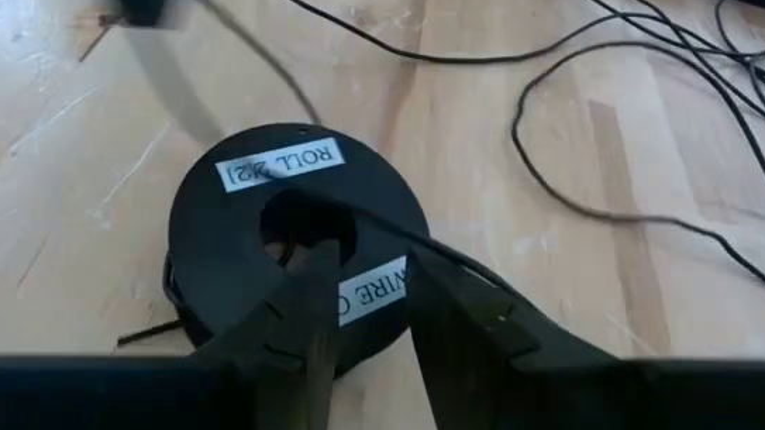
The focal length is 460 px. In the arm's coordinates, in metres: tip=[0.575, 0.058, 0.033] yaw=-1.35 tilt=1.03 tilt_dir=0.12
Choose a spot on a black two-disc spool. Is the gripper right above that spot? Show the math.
Black two-disc spool: at (250, 219)
Going straight down, the gripper lands at: (370, 274)
Gap right in the picture ≈ -0.030 m
Gap up in the picture ≈ 0.012 m
Picture right, in the arm's axes = (cos(yaw), sin(yaw)) = (cos(-1.35), sin(-1.35)) = (0.219, -0.976)
Picture up, in the arm's axes = (-sin(yaw), cos(yaw)) = (0.976, 0.219)
Move = gap right · picture right + gap up · picture up = -0.030 · (0.219, -0.976) + 0.012 · (0.976, 0.219) = (0.005, 0.032) m
Target = tip + move = (0.575, 0.058) + (0.005, 0.032) = (0.580, 0.090) m
Length of the move = √(0.005² + 0.032²) = 0.032 m
Lined up (within 0.02 m)? 0.032 ≥ 0.02, so no
